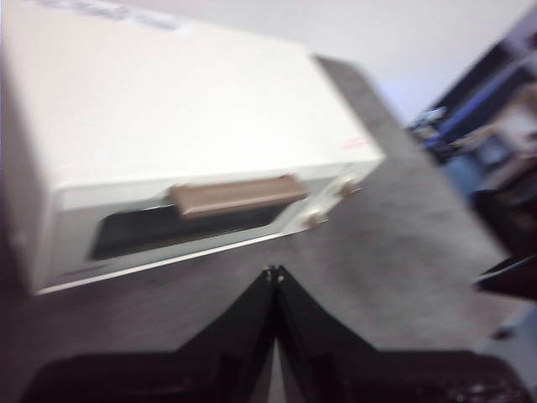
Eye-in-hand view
### Is the tan bar handle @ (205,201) left or right of the gripper, and by how much?
The horizontal offset in the image from the tool tip to the tan bar handle is 55 millimeters to the left.

### Along the approach axis only, how far from the fingertips to the tan bar handle?
Projected onto the approach axis, the distance from the fingertips to the tan bar handle comes to 174 millimeters.

